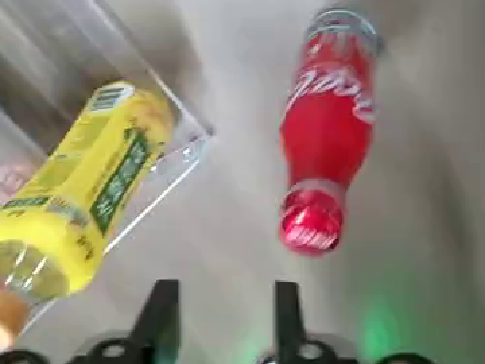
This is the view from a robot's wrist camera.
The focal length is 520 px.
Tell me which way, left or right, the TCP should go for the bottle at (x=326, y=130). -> My answer: right.
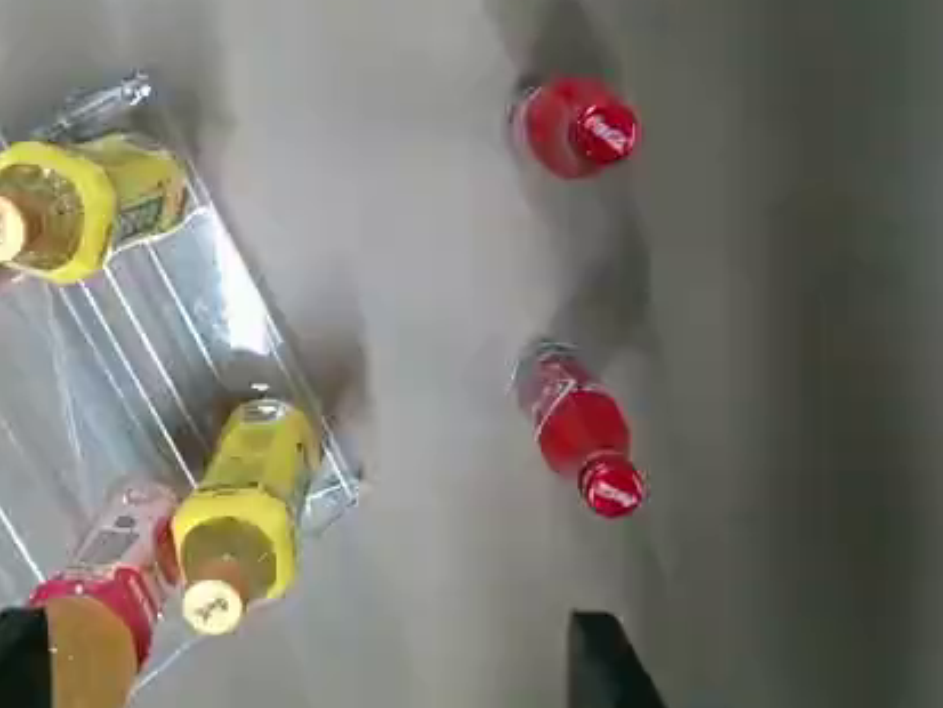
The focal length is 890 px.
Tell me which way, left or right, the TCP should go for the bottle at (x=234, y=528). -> My answer: left.
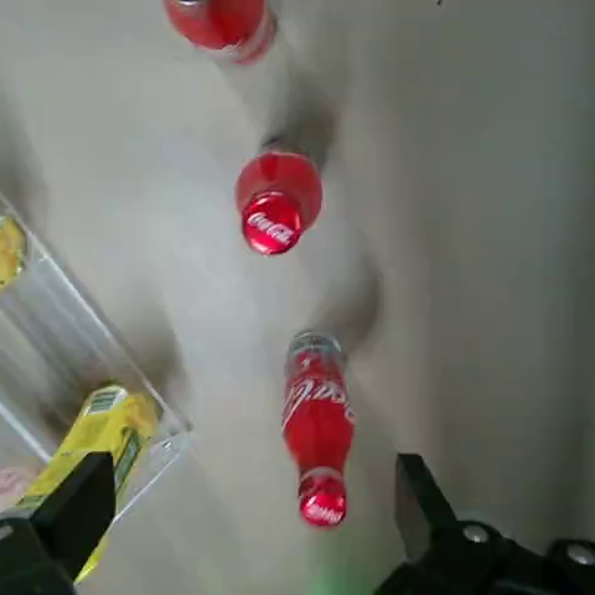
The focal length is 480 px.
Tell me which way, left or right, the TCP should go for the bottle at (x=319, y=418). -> My answer: right.
